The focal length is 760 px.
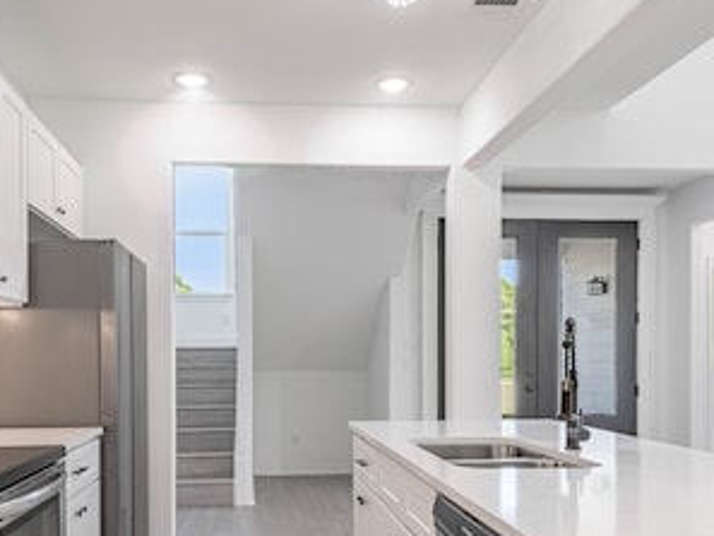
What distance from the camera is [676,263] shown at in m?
6.97

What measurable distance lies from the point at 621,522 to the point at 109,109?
153 inches

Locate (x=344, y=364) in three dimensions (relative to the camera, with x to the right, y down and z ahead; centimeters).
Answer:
(-13, 99, 761)

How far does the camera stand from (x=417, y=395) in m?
6.51

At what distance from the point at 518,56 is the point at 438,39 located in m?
0.38

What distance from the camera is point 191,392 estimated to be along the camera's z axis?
658 centimetres

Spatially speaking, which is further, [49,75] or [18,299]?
[49,75]

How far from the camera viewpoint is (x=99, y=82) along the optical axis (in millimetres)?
4210

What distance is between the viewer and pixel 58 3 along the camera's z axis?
3.31 metres

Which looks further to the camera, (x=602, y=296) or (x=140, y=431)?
(x=602, y=296)

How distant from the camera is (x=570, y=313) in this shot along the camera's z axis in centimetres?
711

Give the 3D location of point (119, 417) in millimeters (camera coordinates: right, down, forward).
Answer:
(-1099, 691, 3407)

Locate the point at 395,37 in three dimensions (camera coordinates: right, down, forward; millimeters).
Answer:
(173, -1062, 3685)

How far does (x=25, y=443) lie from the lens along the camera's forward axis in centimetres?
263

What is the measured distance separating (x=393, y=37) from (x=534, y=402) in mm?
4156

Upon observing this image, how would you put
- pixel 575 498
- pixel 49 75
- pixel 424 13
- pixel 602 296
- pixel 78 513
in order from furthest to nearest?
pixel 602 296 > pixel 49 75 > pixel 424 13 > pixel 78 513 > pixel 575 498

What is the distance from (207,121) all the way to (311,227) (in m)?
2.01

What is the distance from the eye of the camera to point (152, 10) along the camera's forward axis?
11.1 feet

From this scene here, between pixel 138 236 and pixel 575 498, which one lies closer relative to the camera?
pixel 575 498

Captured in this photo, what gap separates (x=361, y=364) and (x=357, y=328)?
521mm

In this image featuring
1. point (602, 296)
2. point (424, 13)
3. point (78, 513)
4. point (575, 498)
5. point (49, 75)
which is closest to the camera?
point (575, 498)

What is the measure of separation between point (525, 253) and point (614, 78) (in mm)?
2982

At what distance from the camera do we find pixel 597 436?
2998mm
